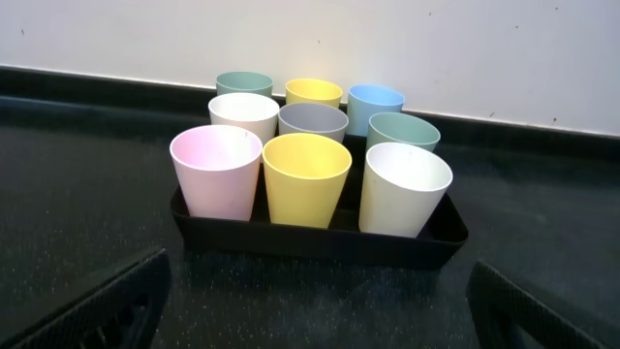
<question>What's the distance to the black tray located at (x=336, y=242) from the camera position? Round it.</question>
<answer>27 centimetres.</answer>
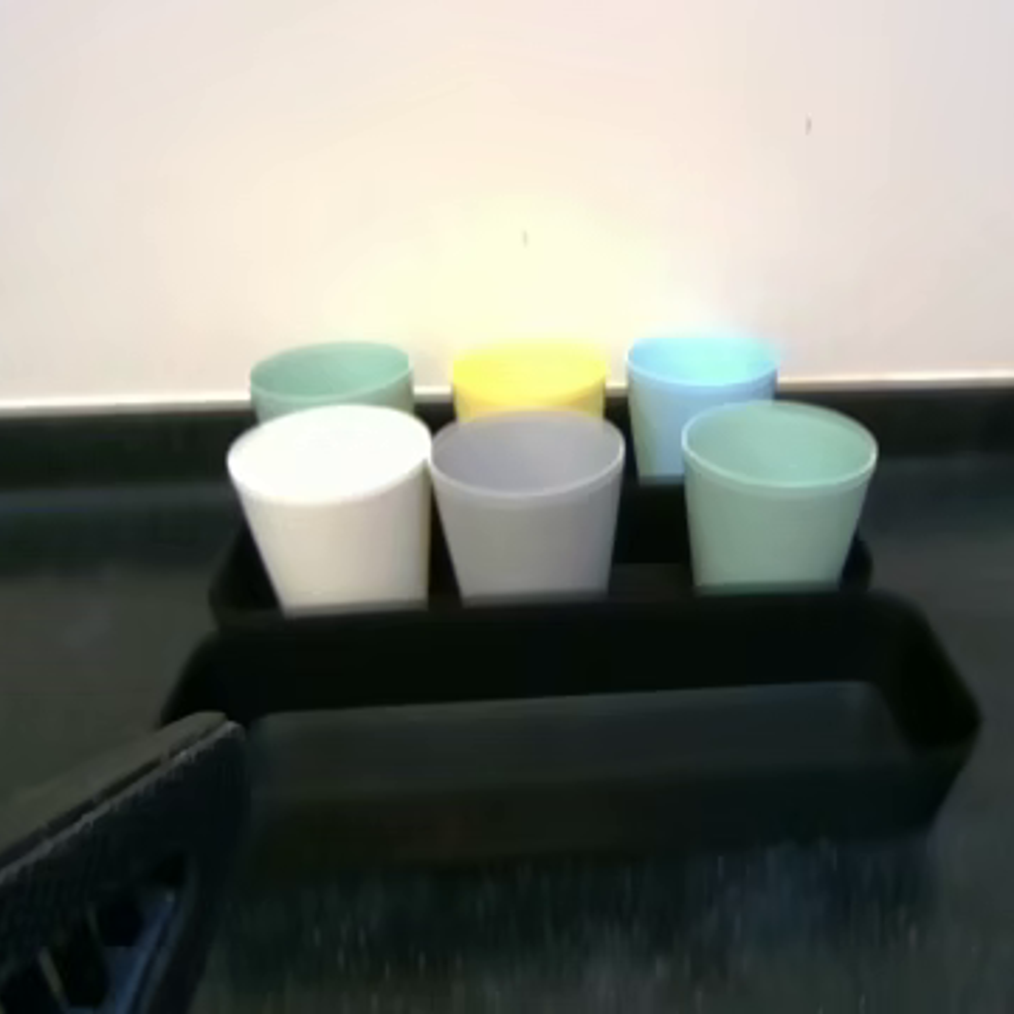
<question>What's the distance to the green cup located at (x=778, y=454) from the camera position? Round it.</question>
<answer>39 centimetres.</answer>
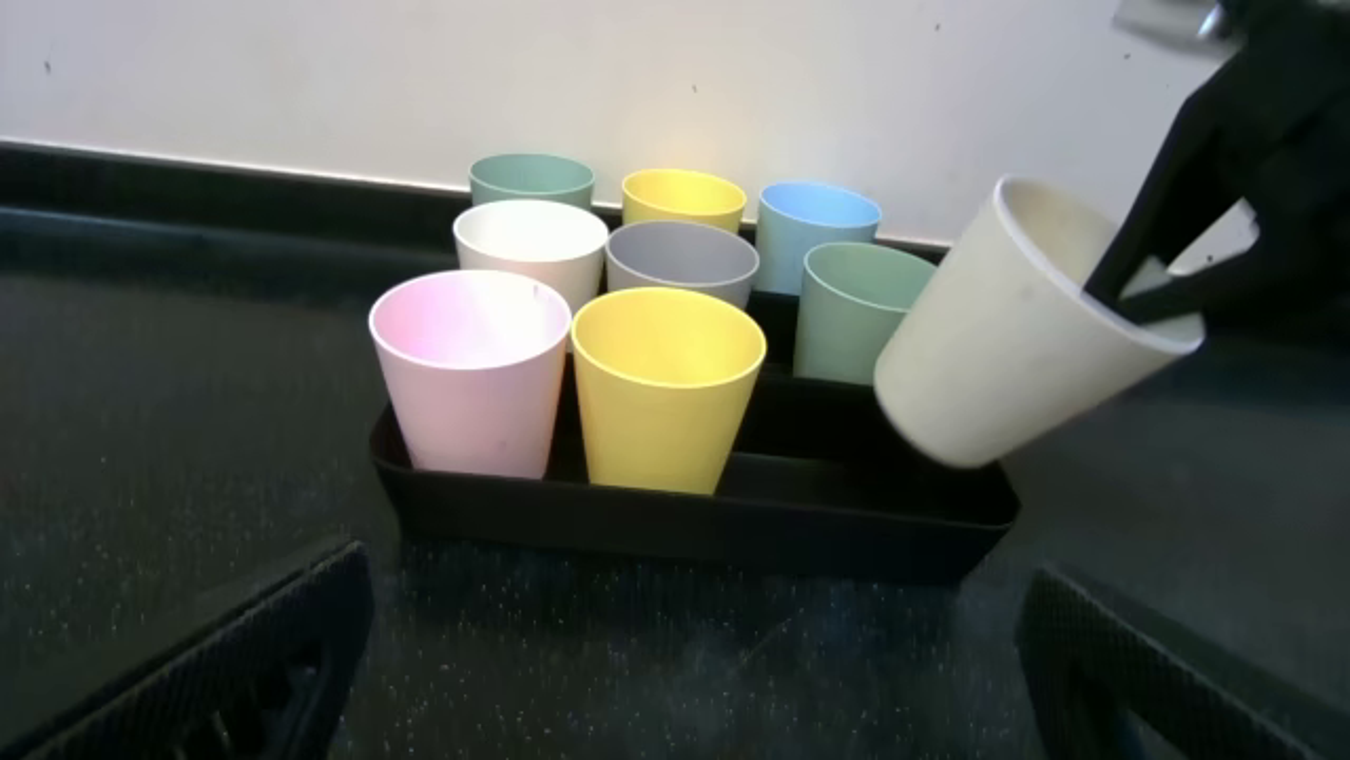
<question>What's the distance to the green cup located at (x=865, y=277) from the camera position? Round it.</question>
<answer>36 centimetres.</answer>
